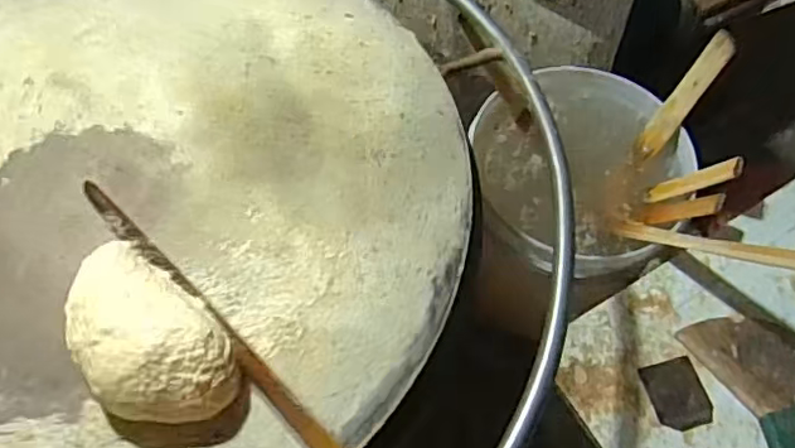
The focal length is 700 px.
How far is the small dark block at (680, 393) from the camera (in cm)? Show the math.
Opposite edges: (662, 361), (692, 428)
Actual size ≈ 7.7 cm
Size in pixels = √((692 - 662)² + (428 - 361)²) = 73 px
Distance = focal length · actual size / size in pixels = 700 · 7.7 / 73 = 73.8 cm
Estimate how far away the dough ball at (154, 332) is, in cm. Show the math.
Opposite edges: (125, 241), (125, 421)
Actual size ≈ 13.3 cm
Size in pixels = 421 - 241 = 180 px
Distance = focal length · actual size / size in pixels = 700 · 13.3 / 180 = 51.7 cm
